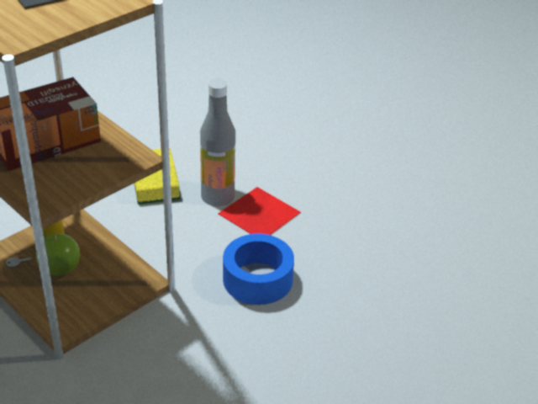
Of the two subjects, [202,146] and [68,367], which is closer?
[68,367]

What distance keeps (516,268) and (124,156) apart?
666 mm

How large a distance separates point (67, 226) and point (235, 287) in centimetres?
31.7

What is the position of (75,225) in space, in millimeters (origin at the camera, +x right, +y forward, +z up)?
(-322, 1482, -38)

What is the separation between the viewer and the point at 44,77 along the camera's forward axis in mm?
1857

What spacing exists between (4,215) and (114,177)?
1.321ft

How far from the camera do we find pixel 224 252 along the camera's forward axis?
1394 mm

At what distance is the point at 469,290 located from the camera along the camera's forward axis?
4.641 feet

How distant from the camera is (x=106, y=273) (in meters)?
1.40

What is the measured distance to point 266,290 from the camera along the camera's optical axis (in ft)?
4.45

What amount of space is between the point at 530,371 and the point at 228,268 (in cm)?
47.0

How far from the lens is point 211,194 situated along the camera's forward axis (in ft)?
5.05

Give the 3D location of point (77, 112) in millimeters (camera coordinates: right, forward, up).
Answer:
(-259, 1209, 121)

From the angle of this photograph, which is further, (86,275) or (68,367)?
(86,275)

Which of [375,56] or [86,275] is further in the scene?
[375,56]

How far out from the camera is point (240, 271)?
136.1 centimetres

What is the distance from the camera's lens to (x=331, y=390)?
1252mm
